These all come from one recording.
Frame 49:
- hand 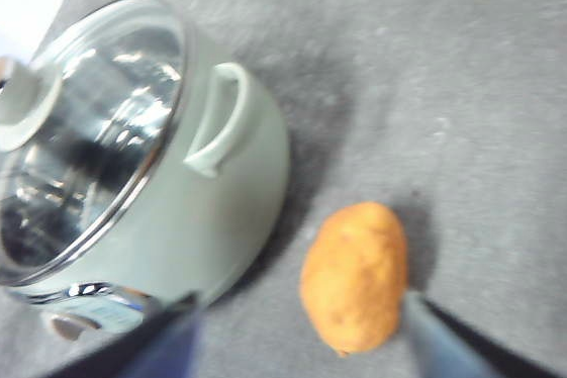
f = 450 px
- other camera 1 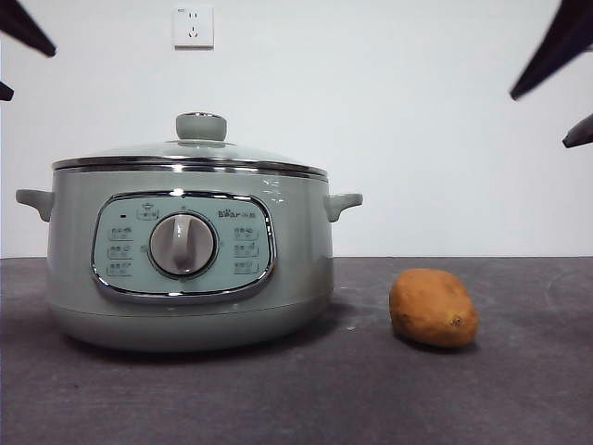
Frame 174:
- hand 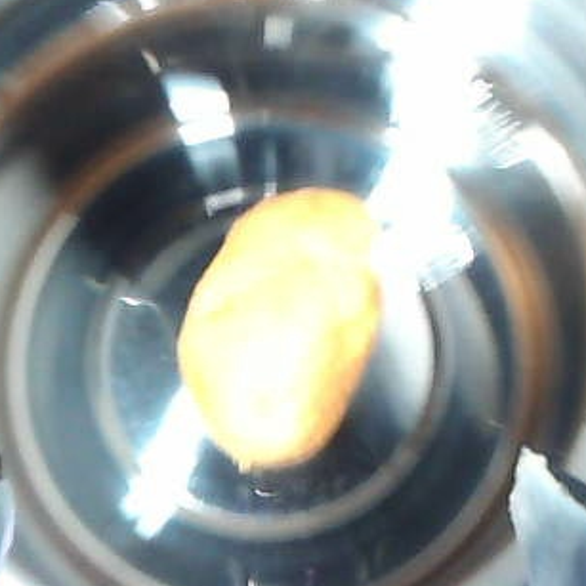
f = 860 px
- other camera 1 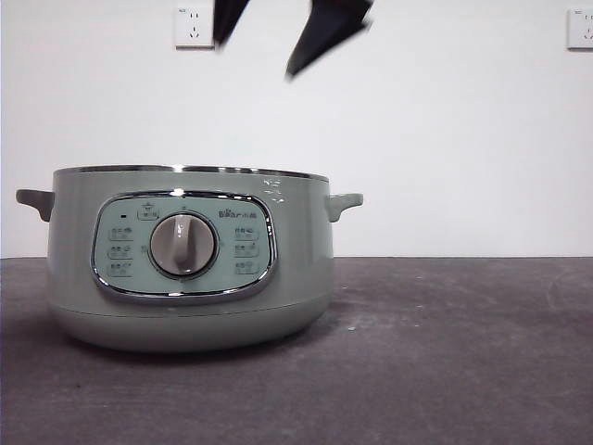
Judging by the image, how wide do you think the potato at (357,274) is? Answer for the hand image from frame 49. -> That'd be about 2.6 inches.
